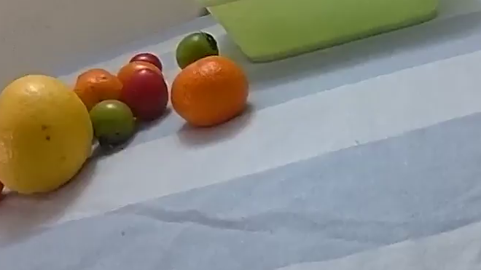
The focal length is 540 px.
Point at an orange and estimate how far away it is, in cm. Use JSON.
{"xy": [208, 94], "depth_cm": 28.5}
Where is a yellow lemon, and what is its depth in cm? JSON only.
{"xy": [38, 127], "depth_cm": 27.2}
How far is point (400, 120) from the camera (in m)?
0.241
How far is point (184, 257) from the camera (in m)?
0.208
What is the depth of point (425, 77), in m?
0.269
